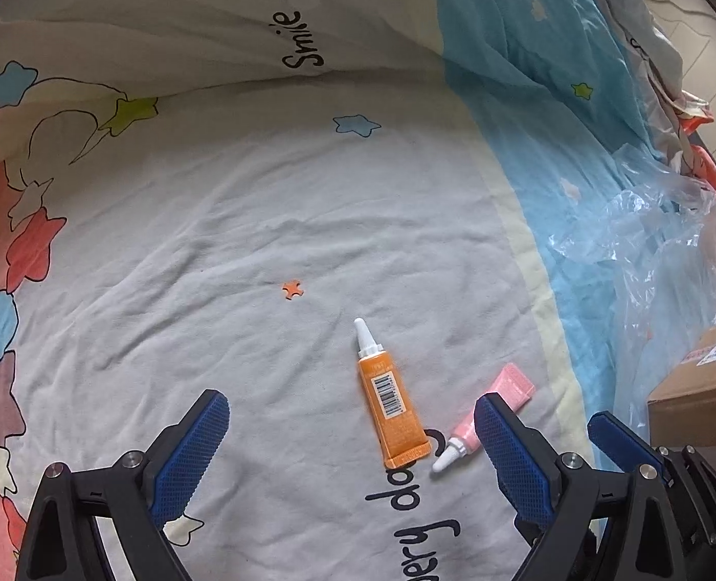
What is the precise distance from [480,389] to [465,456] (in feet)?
0.124

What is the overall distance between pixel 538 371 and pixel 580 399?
0.143 ft

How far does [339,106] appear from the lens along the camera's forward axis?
0.222m

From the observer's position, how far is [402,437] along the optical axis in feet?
0.453

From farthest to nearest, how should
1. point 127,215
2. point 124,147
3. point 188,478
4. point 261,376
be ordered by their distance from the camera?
point 124,147, point 127,215, point 261,376, point 188,478

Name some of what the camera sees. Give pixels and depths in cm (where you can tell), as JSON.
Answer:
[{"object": "pink tube", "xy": [512, 388], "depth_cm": 15.7}, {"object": "folded duvet", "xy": [260, 23]}, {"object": "orange tube", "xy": [390, 406], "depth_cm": 14.0}]

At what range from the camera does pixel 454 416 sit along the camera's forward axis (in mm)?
151

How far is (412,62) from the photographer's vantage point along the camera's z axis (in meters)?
0.228

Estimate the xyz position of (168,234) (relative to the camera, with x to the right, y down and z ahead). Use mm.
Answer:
(-115, -35, 165)

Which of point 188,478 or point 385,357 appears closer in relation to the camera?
point 188,478

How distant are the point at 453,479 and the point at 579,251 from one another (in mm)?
193

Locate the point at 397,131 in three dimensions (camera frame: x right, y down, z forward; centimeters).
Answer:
(3.1, -12.3, 22.0)

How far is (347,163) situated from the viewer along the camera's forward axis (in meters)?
0.200

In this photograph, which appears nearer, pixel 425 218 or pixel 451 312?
pixel 451 312

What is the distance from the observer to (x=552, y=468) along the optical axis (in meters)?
0.062

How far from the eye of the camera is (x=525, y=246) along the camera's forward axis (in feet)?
0.653

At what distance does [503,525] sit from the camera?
0.424 feet

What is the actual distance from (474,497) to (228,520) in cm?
12.9
